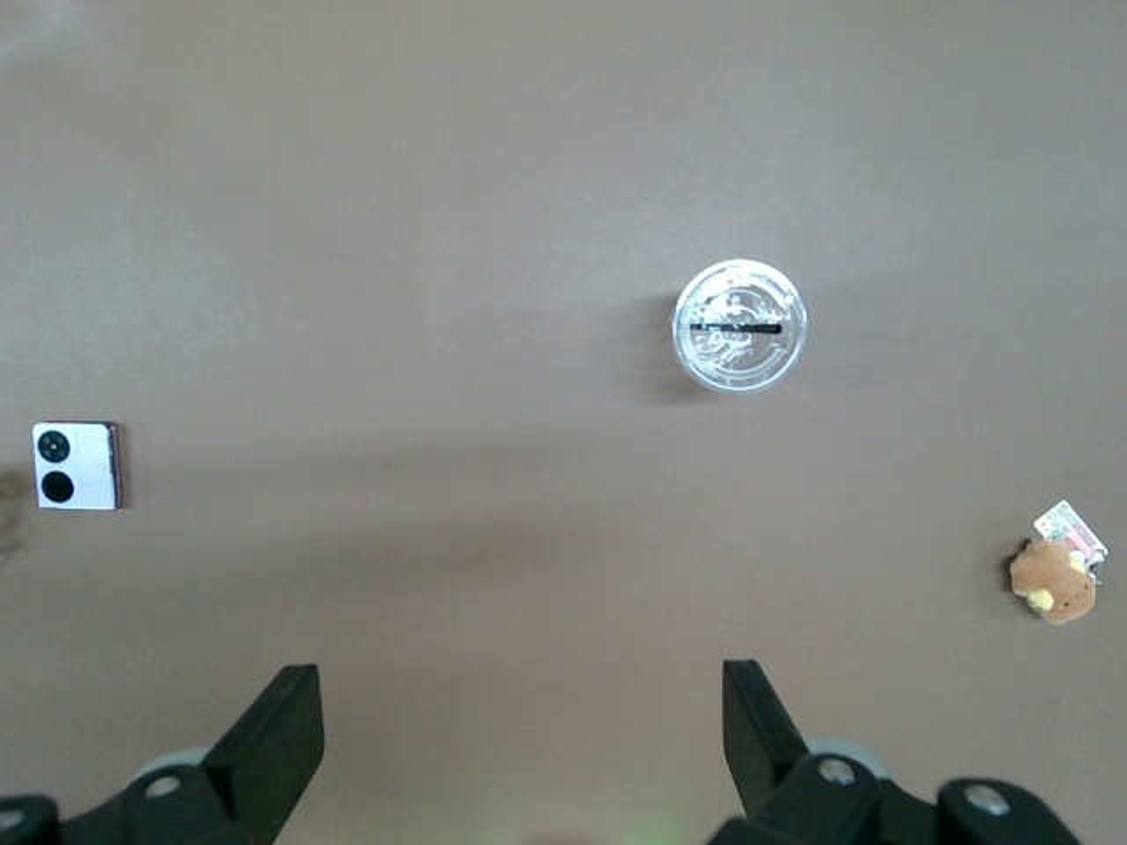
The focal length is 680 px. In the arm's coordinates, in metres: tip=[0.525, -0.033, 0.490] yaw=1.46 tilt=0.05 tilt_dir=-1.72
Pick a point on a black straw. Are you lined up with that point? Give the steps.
Black straw: at (738, 328)
Spot straight below the gripper: (576, 428)
Gap right in the image ≈ 0.123 m
Gap up in the image ≈ 0.090 m
Image right, in the arm's axes = (cos(yaw), sin(yaw)) = (cos(1.46), sin(1.46)) = (0.111, 0.994)
Image up, in the arm's axes = (-sin(yaw), cos(yaw)) = (-0.994, 0.111)
Move = gap right · image right + gap up · image up = 0.123 · (0.111, 0.994) + 0.090 · (-0.994, 0.111) = (-0.076, 0.132) m
Goal = tip + move = (0.525, -0.033) + (-0.076, 0.132) = (0.449, 0.099) m
Distance to move = √((-0.076)² + 0.132²) = 0.152 m
Lined up (within 0.02 m)? 0.152 ≥ 0.02, so no
